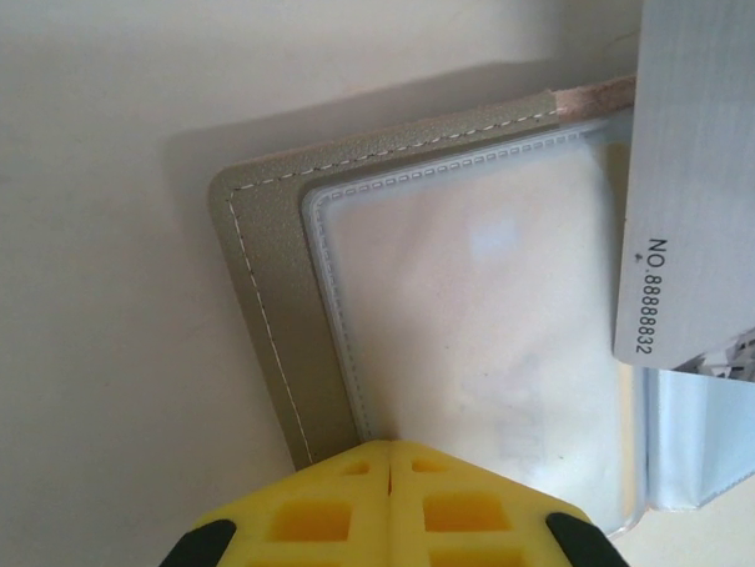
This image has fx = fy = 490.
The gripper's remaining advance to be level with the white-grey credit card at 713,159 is 0.9 cm.
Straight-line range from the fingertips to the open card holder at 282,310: 3.8 cm.
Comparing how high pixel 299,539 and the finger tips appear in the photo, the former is lower.
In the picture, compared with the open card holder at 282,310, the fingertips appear lower.
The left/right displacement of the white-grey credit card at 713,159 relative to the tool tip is 5.1 cm right.
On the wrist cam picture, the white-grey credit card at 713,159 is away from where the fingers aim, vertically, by 5.6 cm up.
